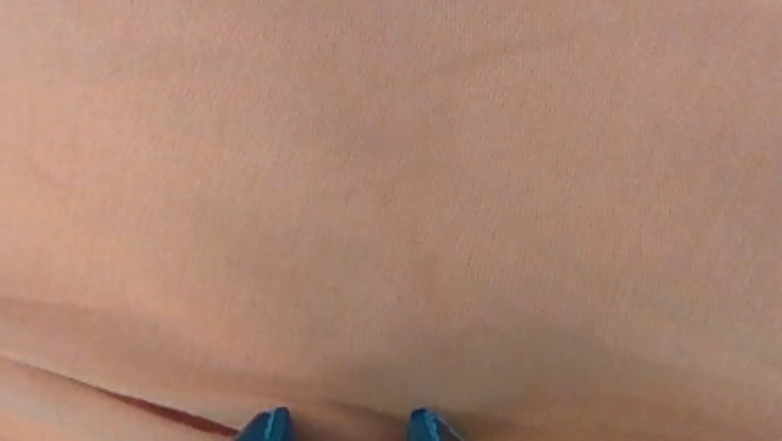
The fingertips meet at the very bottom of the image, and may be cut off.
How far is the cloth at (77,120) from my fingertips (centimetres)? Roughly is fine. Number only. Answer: 7
